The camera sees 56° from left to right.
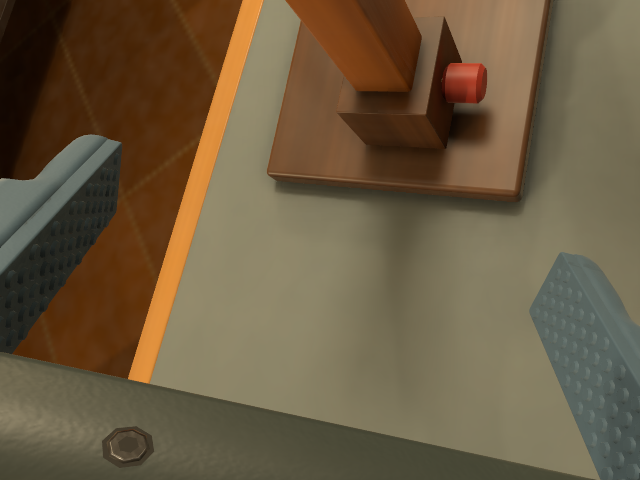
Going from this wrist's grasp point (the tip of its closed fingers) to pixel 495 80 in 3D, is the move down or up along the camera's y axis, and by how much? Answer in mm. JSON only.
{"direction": "up", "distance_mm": 77}

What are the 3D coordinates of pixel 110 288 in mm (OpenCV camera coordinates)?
(-481, 111, 1377)

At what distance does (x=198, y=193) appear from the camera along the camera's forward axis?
1.229 ft

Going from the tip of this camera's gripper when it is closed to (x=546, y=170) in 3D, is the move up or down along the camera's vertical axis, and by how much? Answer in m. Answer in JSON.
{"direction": "up", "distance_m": 0.032}

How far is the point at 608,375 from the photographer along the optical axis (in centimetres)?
12.0

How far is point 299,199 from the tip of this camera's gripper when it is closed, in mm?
193

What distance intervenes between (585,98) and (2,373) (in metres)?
0.294

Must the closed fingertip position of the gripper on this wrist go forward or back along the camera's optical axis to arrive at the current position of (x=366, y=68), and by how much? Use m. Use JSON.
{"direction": "forward", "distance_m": 0.100}

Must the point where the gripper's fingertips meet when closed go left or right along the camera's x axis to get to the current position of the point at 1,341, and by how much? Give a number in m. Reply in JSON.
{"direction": "left", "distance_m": 0.056}

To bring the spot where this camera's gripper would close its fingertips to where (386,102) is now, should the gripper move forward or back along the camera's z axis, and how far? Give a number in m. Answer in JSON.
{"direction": "forward", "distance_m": 0.119}

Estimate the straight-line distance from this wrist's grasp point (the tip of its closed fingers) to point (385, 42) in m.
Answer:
0.110

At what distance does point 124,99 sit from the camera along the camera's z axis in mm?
1495

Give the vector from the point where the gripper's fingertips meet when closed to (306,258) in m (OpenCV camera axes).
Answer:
(-0.012, 0.013, 0.181)

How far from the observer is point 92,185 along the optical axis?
0.411 ft

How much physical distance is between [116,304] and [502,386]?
47.79 inches

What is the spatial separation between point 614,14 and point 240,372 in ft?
0.878

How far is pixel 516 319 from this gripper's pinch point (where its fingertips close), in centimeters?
16.1

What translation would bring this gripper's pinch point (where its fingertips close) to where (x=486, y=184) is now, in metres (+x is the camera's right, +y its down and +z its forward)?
(0.075, -0.024, 0.135)

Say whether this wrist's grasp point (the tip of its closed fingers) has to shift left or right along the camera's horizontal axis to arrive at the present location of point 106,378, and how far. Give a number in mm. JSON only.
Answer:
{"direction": "left", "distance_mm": 27}

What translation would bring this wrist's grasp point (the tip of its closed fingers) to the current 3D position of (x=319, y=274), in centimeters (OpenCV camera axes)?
(-0.5, 2.1, 17.6)
